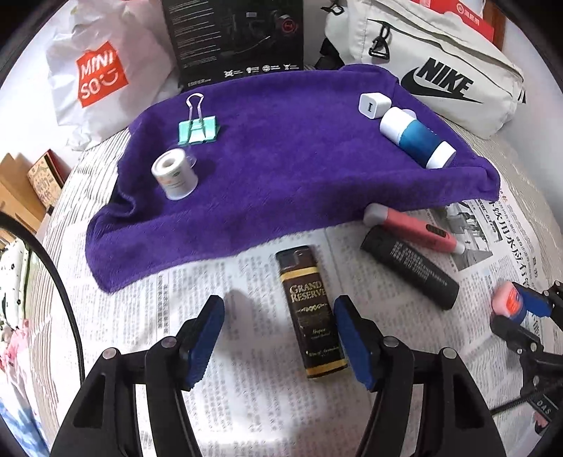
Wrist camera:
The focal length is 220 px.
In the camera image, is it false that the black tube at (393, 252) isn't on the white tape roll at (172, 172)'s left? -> no
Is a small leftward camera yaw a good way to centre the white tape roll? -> yes
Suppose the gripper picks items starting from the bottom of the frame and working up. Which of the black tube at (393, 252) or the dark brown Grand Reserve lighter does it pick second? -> the black tube
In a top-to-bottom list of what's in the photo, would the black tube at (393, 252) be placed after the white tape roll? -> yes
